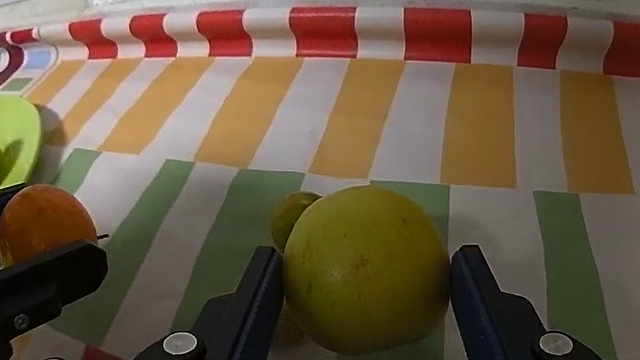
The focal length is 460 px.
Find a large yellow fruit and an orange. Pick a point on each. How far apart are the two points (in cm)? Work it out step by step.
Large yellow fruit: at (365, 278), depth ≈ 10.5 cm
Orange: at (44, 226), depth ≈ 11.6 cm
Offset in the image plane ≈ 10.1 cm
Depth offset = 11.6 − 10.5 = 1.1 cm
Distance = √(offset in the image plane² + depth offset²) = √(10.1² + 1.1²) = 10.2 cm
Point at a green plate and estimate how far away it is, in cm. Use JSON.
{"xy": [21, 135], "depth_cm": 24.7}
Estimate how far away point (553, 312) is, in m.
0.159
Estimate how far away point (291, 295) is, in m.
0.112
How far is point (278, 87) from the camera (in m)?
0.287
